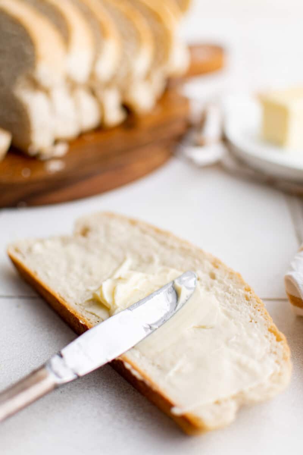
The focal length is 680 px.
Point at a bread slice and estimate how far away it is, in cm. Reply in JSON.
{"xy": [182, 347], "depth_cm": 28.2}
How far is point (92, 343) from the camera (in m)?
0.274
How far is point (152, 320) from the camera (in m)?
0.290
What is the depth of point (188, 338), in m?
0.286
